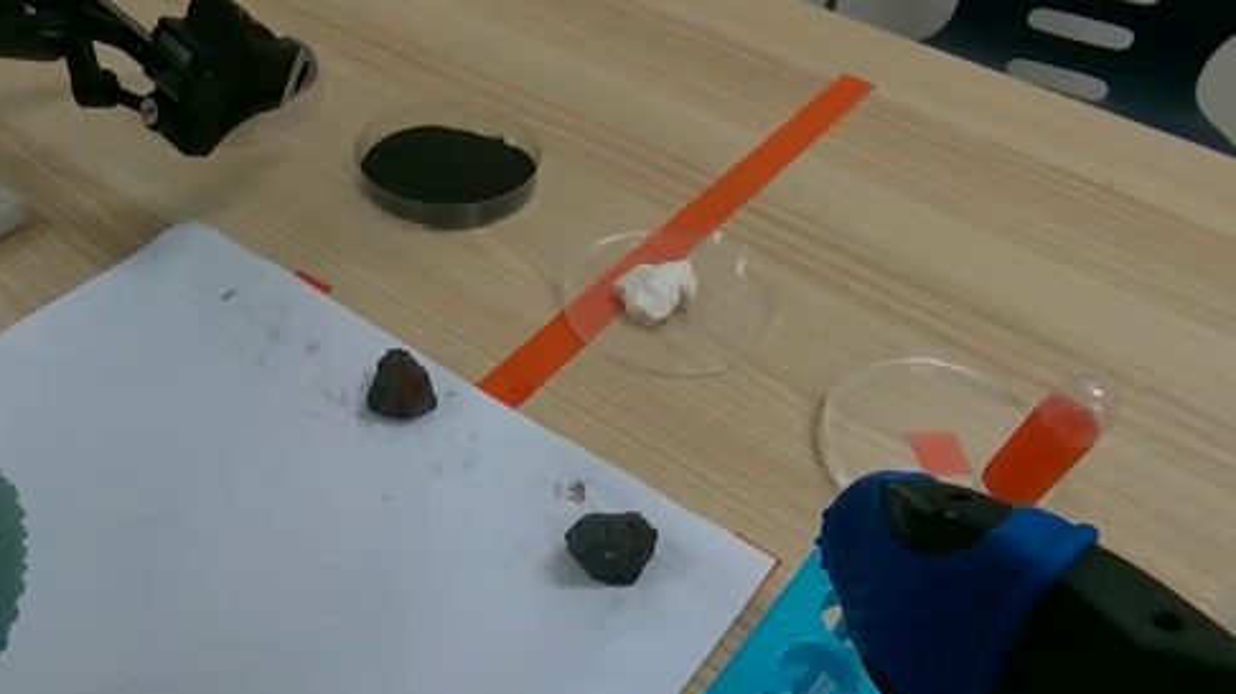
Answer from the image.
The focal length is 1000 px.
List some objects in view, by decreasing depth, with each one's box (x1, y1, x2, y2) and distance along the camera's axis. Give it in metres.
- black powder dish: [356, 107, 542, 229]; 0.479 m
- clear petri dish: [224, 53, 333, 147]; 0.450 m
- clear petri dish: [562, 231, 776, 376]; 0.427 m
- white cotton piece: [615, 259, 699, 325]; 0.416 m
- clear petri dish: [816, 358, 1027, 488]; 0.391 m
- dark rock: [366, 348, 437, 419]; 0.375 m
- dark rock: [565, 511, 659, 585]; 0.333 m

